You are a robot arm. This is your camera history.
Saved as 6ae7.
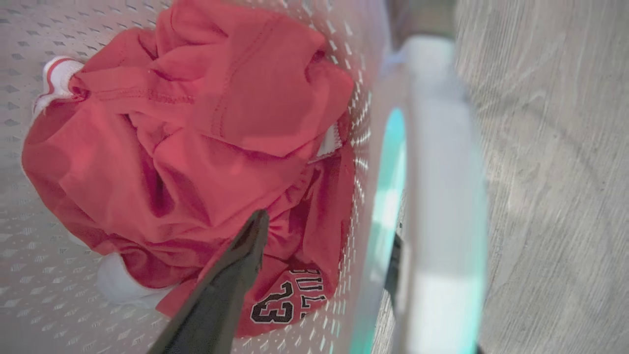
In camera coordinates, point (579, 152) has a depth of 17.5 cm.
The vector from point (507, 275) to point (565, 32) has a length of 19.4 cm.
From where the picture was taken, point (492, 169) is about 18.9 cm away.
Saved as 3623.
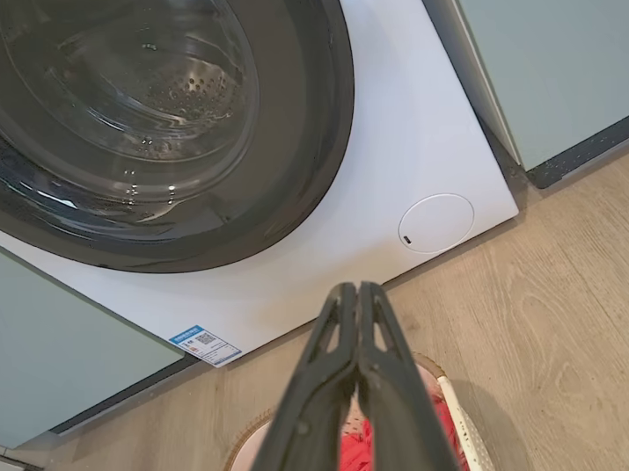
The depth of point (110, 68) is 47.3 cm.
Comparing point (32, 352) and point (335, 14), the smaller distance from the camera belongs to point (335, 14).
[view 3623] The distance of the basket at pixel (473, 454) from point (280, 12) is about 42.8 cm.
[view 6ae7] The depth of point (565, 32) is 16.7 cm.
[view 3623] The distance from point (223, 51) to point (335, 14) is 12.9 cm.
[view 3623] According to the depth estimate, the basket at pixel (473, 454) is 35.2 cm from the camera.
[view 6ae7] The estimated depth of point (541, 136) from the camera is 17.9 cm.
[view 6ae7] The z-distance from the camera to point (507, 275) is 19.5 cm.
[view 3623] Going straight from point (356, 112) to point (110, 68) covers 27.0 cm.
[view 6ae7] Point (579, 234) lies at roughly 18.0 cm from the camera.
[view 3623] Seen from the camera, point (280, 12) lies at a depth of 40.4 cm.
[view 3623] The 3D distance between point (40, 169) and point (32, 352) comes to 41.1 cm.
